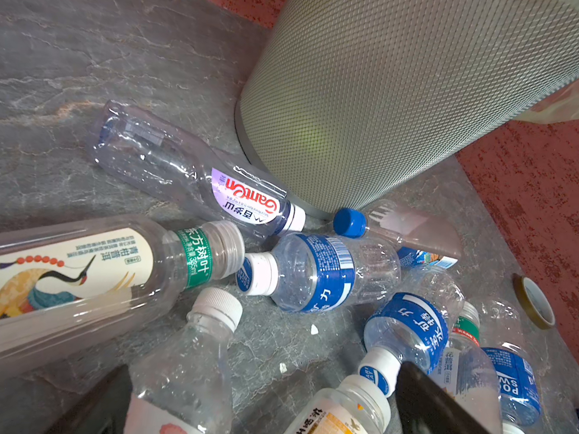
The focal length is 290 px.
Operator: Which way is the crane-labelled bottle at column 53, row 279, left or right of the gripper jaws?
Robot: left
